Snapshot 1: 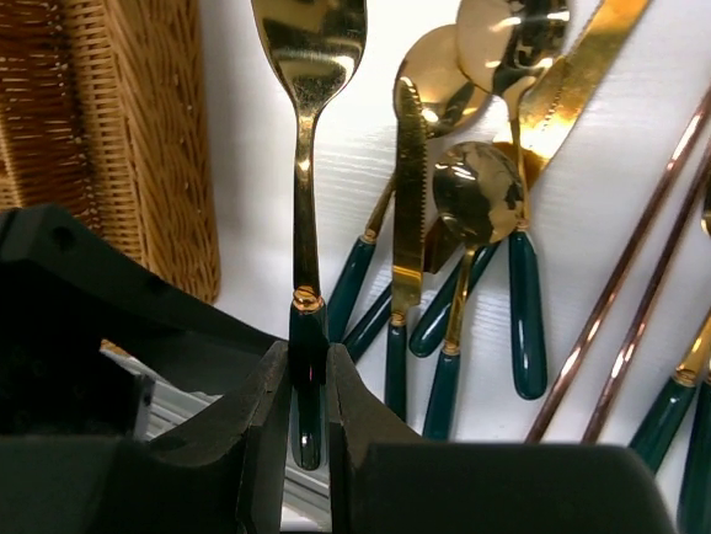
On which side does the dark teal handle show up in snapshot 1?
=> Right.
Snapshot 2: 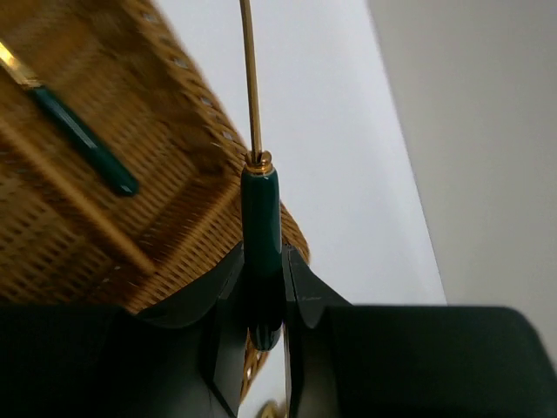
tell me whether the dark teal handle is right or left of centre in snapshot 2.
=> Left.
